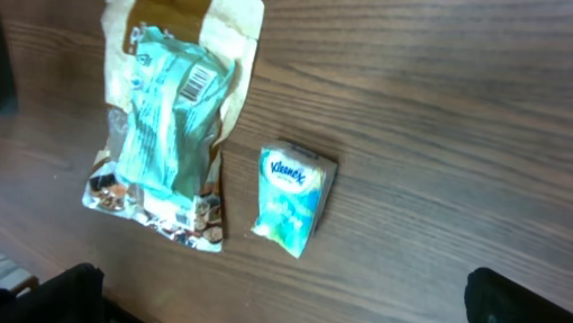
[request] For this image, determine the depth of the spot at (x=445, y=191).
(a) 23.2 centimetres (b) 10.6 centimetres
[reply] a
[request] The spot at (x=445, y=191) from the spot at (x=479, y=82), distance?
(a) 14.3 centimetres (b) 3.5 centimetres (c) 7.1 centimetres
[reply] c
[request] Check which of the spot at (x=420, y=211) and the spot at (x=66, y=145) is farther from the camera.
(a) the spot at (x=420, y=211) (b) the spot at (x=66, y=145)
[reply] b
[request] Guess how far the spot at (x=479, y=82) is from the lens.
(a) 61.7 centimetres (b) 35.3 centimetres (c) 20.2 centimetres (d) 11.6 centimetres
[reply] c
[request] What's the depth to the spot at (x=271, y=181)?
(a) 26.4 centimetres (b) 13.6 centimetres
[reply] a
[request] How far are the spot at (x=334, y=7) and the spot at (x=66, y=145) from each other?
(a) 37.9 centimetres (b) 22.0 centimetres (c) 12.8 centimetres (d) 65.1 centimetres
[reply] a
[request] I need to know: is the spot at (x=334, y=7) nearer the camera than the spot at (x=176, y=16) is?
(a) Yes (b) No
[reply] a
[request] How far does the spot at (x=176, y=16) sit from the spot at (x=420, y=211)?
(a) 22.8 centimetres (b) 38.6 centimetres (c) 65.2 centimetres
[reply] a
